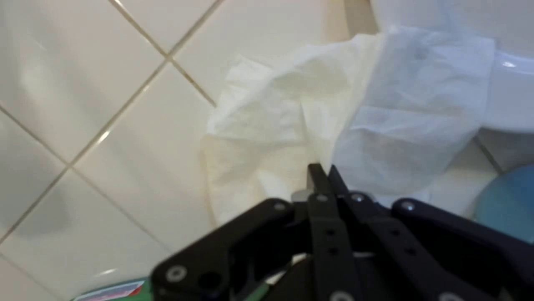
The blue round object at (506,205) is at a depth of 0.18 meters.
